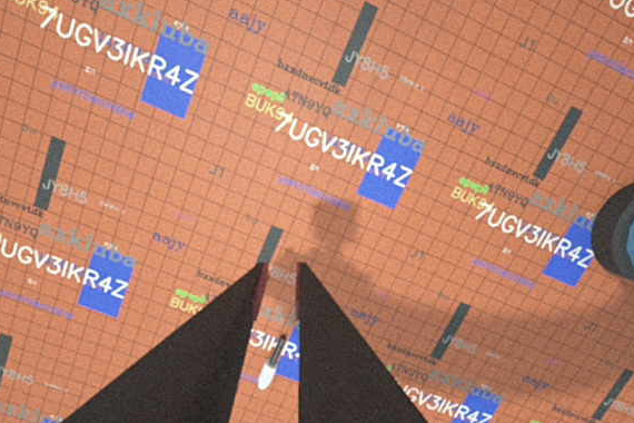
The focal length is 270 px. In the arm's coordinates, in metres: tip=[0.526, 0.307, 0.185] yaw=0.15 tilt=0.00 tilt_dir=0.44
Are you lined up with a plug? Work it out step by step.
Plug: pixel (270, 364)
Going straight down, the gripper lands at: (289, 225)
Error right in the image ≈ -0.017 m
Error up in the image ≈ -0.128 m
Image right, in the arm's axes = (cos(yaw), sin(yaw)) = (cos(0.15), sin(0.15)) = (0.989, 0.149)
Image up, in the arm's axes = (-sin(yaw), cos(yaw)) = (-0.149, 0.989)
Move = error right * image right + error up * image up = -0.017 * (0.989, 0.149) + (-0.128) * (-0.149, 0.989) = (0.002, -0.129) m
New position = tip + move = (0.526, 0.307) + (0.002, -0.129) = (0.528, 0.178) m
Length of the move = sqrt(0.002^2 + (-0.129)^2) = 0.129 m
Lined up (within 0.02 m)? 0.129 >= 0.02, so no
